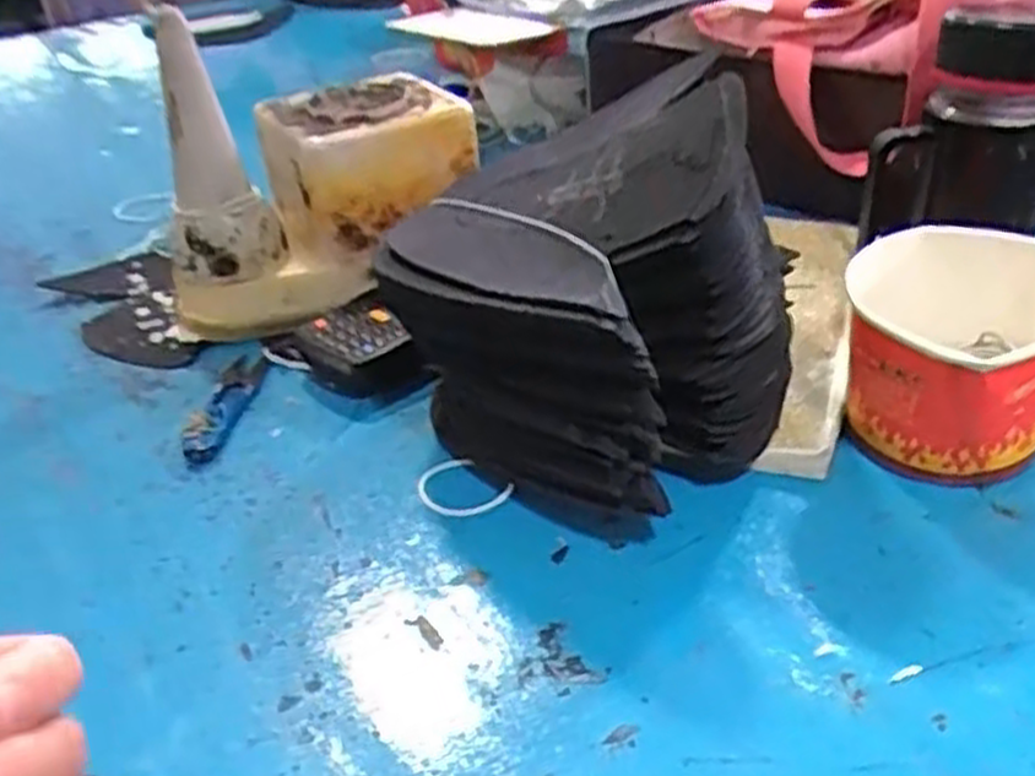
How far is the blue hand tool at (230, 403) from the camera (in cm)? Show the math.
Edges: (260, 354), (187, 463)
Real span across the line of sight: about 7.2 cm
Span in pixels = sqrt((260 - 187)^2 + (463 - 354)^2) = 131 px
Focal length: about 980 px
Depth = focal length * real span / span in pixels = 980 * 7.2 / 131 = 53.9 cm
